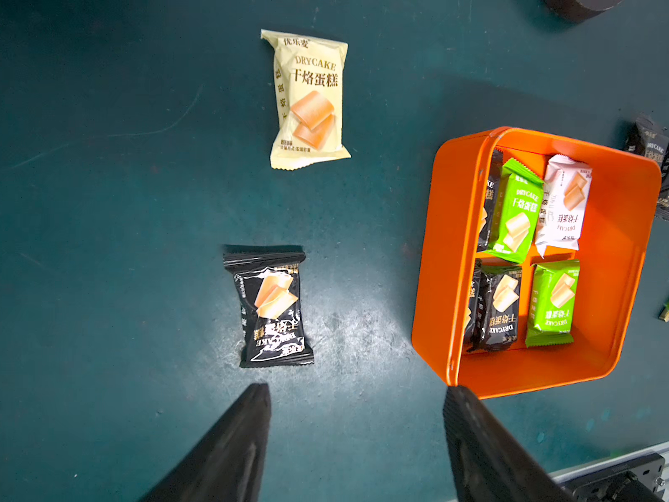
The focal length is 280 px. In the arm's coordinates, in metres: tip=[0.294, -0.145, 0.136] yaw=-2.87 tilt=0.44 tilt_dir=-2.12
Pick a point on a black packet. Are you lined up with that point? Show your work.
Black packet: pixel (271, 308)
Spot straight below the gripper: (305, 287)
Offset right in the image ≈ -0.025 m
Offset up in the image ≈ -0.007 m
Image right, in the arm's axes = (cos(yaw), sin(yaw)) = (cos(-2.87), sin(-2.87)) = (-0.963, -0.268)
Image up, in the arm's axes = (-sin(yaw), cos(yaw)) = (0.268, -0.963)
Move = offset right × image right + offset up × image up = -0.025 × (-0.963, -0.268) + (-0.007) × (0.268, -0.963) = (0.022, 0.013) m
Target = tip + move = (0.294, -0.145) + (0.022, 0.013) = (0.316, -0.132) m
Distance to move = √(0.022² + 0.013²) = 0.026 m
Lined up (within 0.02 m)? 0.026 ≥ 0.02, so no
